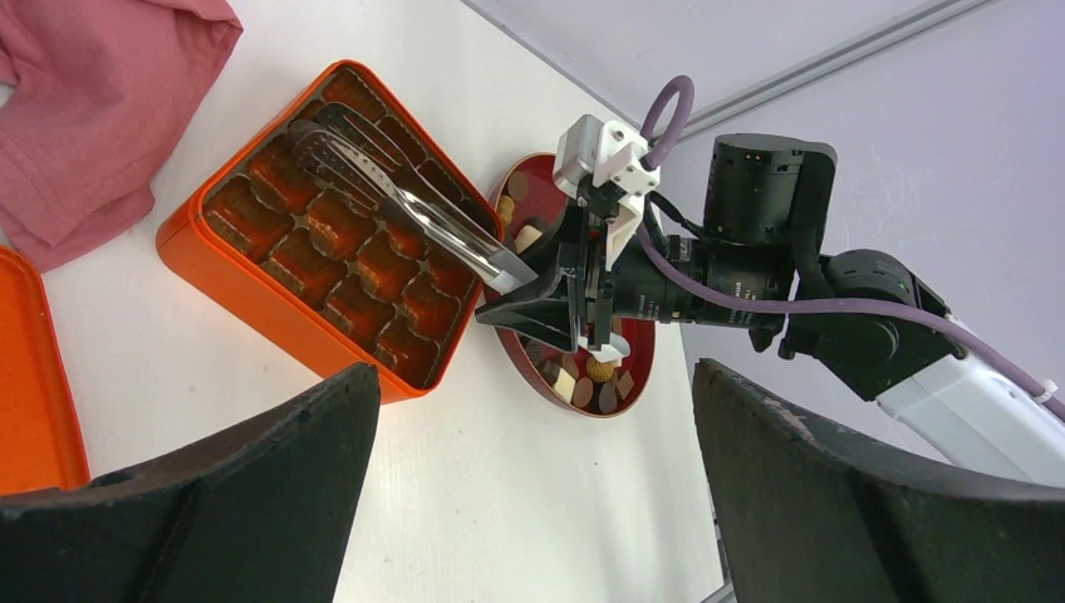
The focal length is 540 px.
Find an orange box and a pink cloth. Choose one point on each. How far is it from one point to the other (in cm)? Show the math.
Orange box: at (338, 282), depth ≈ 35.4 cm
Pink cloth: at (112, 63), depth ≈ 27.0 cm
Difference in the image plane ≈ 13.5 cm
Depth difference = 35.4 - 27.0 = 8.4 cm
Straight-line distance = √(difference in the image plane² + depth difference²) = √(13.5² + 8.4²) = 15.9 cm
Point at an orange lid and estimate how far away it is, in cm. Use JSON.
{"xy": [42, 451], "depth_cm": 24.9}
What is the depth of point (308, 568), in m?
0.101
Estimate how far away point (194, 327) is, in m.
0.314
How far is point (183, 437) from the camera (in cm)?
29.7
